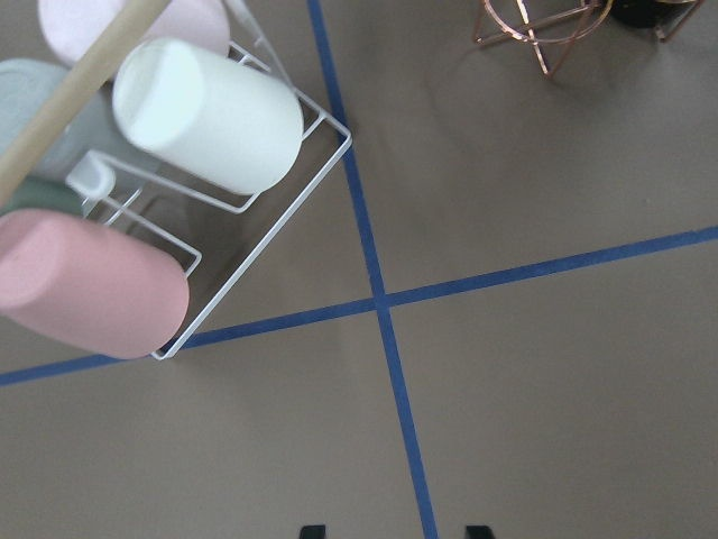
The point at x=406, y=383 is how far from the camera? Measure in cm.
39.2 cm

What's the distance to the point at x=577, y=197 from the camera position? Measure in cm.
38.9 cm

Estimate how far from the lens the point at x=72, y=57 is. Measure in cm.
29.5 cm

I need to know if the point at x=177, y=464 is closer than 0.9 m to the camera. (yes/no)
yes

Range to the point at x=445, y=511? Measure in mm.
384 mm

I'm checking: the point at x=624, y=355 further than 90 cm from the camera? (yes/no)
no

